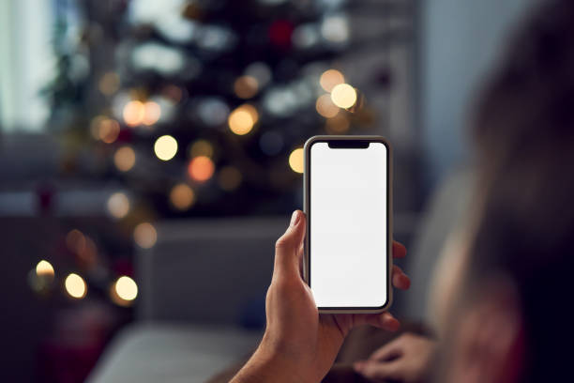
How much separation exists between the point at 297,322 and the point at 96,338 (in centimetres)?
149

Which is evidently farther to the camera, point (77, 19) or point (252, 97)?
point (77, 19)

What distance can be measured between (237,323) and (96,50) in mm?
1754

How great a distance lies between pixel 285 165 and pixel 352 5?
696mm

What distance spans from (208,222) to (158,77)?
436 millimetres

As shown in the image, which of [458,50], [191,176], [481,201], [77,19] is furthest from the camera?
[77,19]

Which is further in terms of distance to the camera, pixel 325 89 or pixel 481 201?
pixel 325 89

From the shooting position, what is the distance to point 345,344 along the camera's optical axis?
1.27 ft

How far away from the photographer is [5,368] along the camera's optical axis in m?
1.63

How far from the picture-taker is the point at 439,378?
0.91 ft

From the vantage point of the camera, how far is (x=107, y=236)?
2.09m

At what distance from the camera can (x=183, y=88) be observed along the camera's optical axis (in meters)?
1.62

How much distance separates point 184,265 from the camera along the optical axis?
122 cm

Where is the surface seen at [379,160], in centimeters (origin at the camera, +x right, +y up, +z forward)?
(6, 2, 40)

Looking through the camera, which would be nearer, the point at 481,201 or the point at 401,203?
the point at 481,201

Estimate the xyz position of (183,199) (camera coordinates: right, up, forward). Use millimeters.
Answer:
(-295, -23, 1622)

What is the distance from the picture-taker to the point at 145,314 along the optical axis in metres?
1.29

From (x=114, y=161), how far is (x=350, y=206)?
5.10 ft

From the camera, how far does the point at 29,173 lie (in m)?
2.36

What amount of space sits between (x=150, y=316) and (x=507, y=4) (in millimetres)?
1139

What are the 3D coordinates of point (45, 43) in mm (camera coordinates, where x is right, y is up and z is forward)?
(-957, 585, 2262)

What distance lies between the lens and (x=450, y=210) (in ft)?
2.62

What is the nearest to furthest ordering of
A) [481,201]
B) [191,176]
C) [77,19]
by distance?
[481,201] < [191,176] < [77,19]
